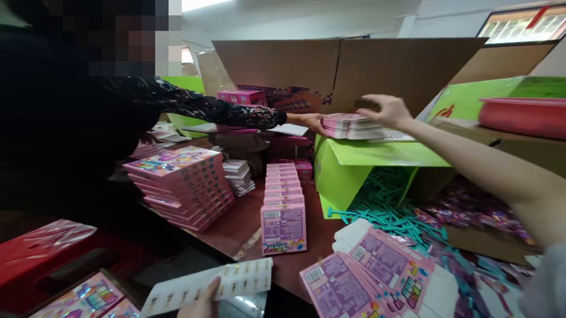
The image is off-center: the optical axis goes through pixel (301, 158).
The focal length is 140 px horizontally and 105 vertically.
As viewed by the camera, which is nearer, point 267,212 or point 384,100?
point 384,100

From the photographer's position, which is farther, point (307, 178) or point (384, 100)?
point (307, 178)

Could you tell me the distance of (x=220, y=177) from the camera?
52.7cm

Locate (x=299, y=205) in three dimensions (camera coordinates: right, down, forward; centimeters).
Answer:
(-0.7, 19.5, 44.2)

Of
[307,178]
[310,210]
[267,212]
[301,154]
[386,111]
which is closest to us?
[386,111]

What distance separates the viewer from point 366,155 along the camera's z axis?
421mm

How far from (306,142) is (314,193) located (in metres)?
0.397

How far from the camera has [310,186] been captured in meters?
0.752

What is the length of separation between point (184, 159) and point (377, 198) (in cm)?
76.5

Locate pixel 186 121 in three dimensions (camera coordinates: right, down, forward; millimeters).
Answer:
(-1063, -441, 1291)

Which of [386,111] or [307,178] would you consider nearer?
[386,111]

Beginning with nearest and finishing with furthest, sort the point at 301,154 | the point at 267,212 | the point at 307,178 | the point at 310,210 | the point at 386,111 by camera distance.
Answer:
1. the point at 386,111
2. the point at 267,212
3. the point at 310,210
4. the point at 307,178
5. the point at 301,154

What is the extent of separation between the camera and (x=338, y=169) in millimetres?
529

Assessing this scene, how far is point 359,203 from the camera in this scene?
24.60 inches

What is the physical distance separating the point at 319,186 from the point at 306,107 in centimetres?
59.3

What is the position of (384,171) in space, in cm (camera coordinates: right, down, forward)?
(40.2, 8.5, 68.6)

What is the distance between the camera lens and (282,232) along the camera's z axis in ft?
1.383

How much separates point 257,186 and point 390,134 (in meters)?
0.695

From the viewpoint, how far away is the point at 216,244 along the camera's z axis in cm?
46.8

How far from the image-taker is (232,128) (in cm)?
56.6

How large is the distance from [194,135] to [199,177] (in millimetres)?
1324

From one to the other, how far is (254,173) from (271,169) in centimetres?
16.1

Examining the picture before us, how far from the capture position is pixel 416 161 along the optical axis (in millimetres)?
419
